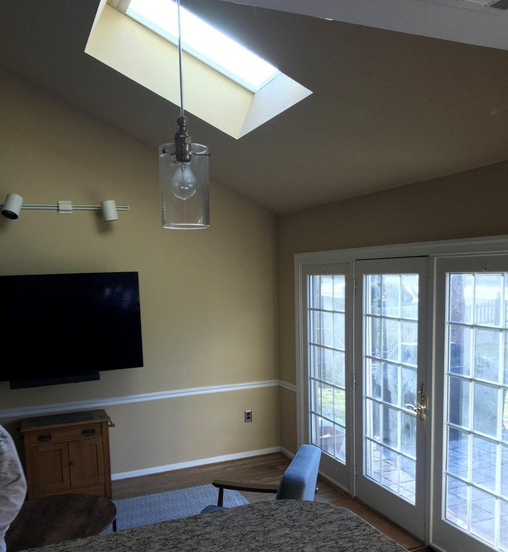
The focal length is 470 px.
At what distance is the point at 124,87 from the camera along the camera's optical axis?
10.5ft

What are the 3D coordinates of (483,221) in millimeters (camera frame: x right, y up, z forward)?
(1264, 299, 2602)

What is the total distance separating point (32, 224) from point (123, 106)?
3.96 feet

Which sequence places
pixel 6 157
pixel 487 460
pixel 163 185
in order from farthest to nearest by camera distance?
pixel 6 157 > pixel 487 460 > pixel 163 185

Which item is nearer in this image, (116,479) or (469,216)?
(469,216)

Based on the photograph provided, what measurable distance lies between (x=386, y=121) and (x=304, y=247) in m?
1.90

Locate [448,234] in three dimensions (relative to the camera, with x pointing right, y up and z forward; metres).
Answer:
(1.17, 0.25, 2.83)

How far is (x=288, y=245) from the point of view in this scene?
14.9ft

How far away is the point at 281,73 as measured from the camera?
3.00 m

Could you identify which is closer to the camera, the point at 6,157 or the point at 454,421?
the point at 454,421

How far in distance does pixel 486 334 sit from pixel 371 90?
1455 mm

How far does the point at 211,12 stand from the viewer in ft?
7.22

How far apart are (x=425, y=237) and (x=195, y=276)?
7.06ft

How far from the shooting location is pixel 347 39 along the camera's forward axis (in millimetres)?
1975

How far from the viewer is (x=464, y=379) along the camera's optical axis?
2.78 meters

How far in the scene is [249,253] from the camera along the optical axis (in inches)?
181

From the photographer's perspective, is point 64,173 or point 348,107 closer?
point 348,107

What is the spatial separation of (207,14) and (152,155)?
2.08m

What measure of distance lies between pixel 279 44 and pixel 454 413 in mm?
2290

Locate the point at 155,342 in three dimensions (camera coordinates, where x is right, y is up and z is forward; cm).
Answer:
(-89, -59, 424)

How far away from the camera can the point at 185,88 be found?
3275 mm

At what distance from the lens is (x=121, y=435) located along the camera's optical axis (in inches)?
163

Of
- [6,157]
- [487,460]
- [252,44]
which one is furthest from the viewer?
[6,157]
